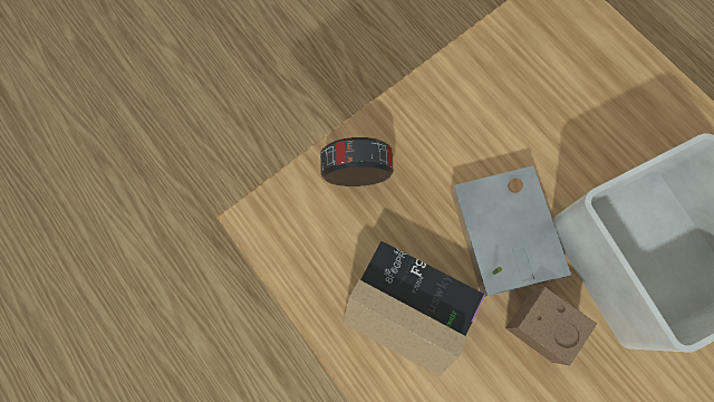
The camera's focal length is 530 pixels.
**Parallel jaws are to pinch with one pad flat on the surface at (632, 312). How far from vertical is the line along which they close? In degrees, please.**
90

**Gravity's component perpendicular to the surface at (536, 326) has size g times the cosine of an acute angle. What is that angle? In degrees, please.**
1

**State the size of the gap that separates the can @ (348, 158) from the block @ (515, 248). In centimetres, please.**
7.2

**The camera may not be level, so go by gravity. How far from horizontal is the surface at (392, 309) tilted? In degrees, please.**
19

